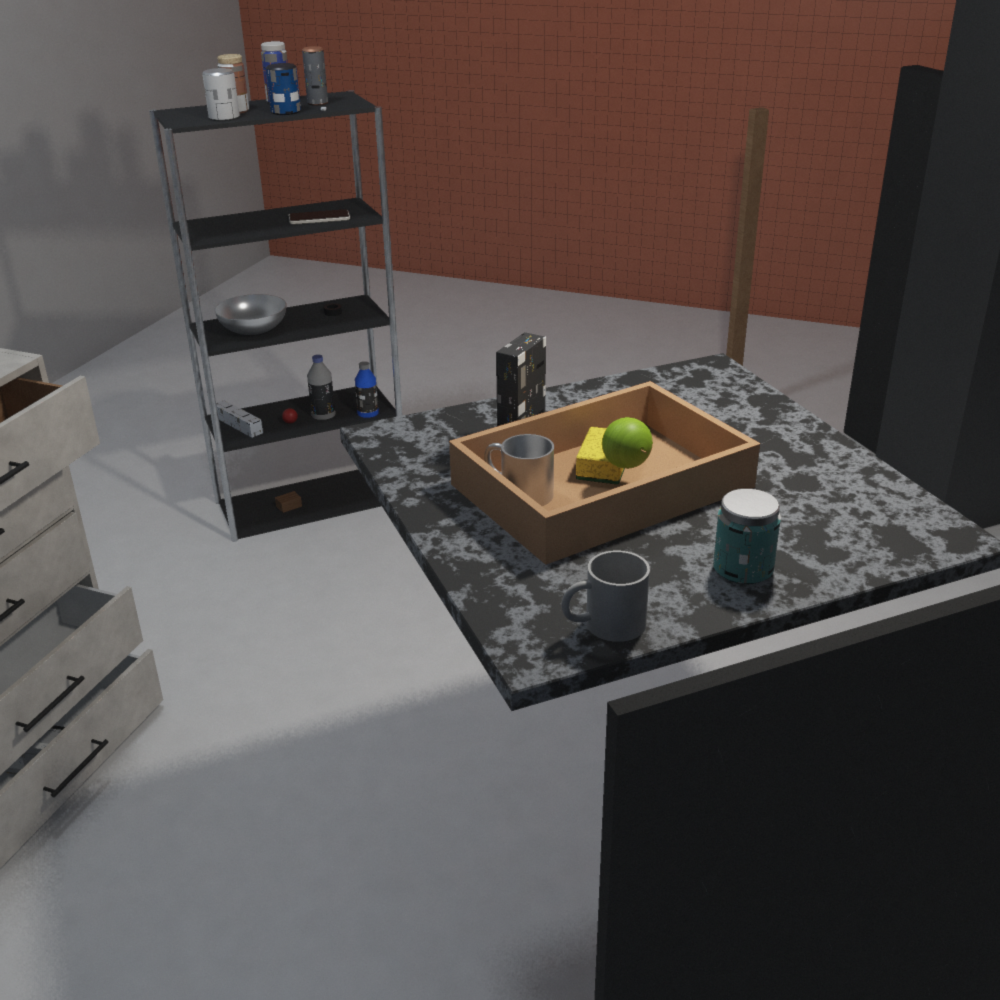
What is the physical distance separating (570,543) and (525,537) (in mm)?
65

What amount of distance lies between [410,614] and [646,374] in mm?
1139

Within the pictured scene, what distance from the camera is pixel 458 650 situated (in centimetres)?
280.3

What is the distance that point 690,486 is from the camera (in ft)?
5.32

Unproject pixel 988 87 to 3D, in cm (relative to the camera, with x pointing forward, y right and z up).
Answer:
(267.6, 115.9, 97.9)

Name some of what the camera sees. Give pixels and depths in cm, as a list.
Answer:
- mug (612, 601): 135.7 cm

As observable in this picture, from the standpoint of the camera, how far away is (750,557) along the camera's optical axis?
4.781 ft

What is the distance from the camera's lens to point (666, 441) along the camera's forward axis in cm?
182.6

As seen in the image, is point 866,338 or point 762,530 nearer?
point 762,530

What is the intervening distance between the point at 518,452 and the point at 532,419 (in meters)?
0.08

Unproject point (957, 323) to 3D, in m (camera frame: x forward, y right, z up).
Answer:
(2.930, 1.189, 0.459)

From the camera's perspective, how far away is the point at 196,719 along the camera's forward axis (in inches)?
102.36

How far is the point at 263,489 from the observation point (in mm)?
3501

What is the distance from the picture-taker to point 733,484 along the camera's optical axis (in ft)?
5.48

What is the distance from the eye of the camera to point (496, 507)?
1.61 m

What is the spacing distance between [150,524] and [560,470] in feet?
6.39

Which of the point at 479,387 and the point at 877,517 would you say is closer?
the point at 877,517
